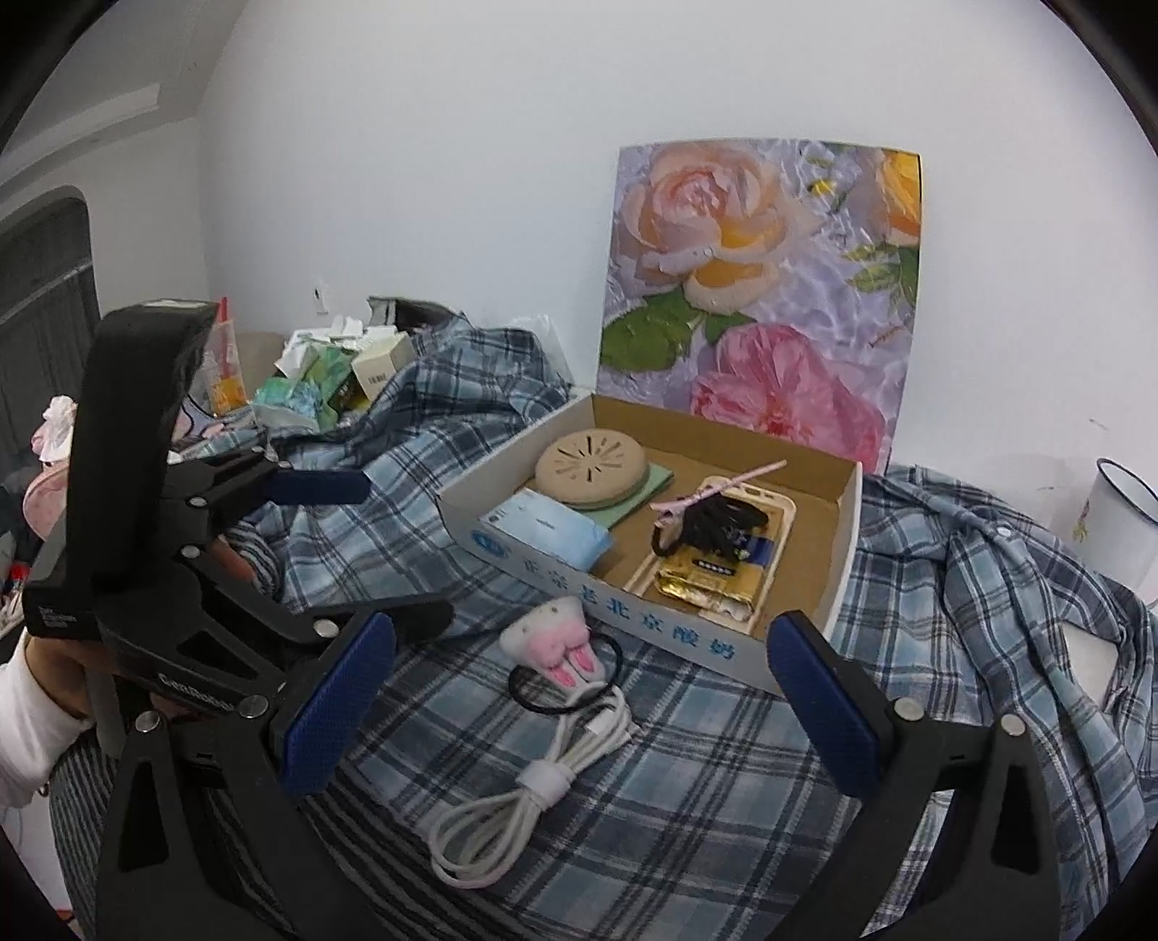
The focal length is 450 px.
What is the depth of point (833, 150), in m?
0.244
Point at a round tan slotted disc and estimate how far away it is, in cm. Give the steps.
Location: (593, 468)
Edge pixels: (537, 485), (645, 454)
Span in pixels = √((645 - 537)² + (485 - 454)²) = 112 px
Physical span ≈ 8.0 cm
Distance from the camera = focal length · physical span / span in pixels = 450 · 8.0 / 112 = 32.1 cm
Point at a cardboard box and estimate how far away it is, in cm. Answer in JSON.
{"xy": [689, 446], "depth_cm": 35.4}
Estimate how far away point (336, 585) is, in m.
0.263
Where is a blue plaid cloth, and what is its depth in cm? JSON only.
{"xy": [697, 834], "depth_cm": 13.1}
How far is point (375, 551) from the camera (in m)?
0.293
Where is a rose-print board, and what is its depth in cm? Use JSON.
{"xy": [761, 302], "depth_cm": 32.8}
